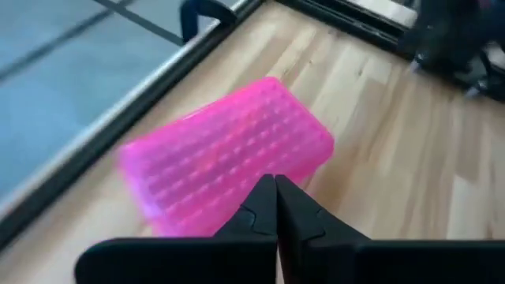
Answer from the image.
sideways alignment to the pink lid (m; positive means right): -0.034
